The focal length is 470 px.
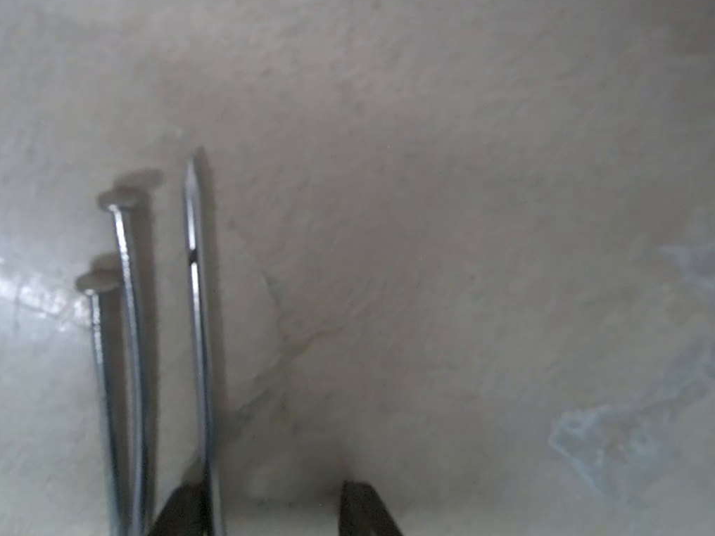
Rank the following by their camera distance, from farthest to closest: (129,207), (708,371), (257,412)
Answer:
(708,371) > (257,412) > (129,207)

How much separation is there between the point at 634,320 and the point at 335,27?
77 mm

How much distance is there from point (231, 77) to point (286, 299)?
3.6 centimetres

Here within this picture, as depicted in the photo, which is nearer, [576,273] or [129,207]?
[129,207]

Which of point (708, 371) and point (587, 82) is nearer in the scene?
point (587, 82)

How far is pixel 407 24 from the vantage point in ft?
0.240

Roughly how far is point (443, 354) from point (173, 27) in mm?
71

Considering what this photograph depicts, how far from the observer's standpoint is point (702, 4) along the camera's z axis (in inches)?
3.29

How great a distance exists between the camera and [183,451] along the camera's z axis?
0.297 ft

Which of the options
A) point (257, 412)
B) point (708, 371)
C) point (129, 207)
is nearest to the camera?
point (129, 207)

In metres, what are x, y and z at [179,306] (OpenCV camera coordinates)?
(-0.032, 0.006, 0.080)

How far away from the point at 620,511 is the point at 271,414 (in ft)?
0.275

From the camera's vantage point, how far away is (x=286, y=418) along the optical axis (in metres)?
0.093

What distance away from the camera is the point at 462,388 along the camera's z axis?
0.328 feet

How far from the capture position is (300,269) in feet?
0.272

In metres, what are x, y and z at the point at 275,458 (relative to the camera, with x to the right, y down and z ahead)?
(-0.017, 0.036, 0.096)

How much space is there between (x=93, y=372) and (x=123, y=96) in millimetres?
46

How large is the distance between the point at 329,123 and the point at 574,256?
0.167ft

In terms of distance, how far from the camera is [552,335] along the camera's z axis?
10.0 cm

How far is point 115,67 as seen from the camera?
0.064m

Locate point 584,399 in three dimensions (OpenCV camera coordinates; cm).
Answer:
(4.4, 2.5, 10.8)

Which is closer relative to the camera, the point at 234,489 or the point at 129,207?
the point at 129,207

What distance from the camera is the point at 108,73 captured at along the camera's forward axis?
65 mm
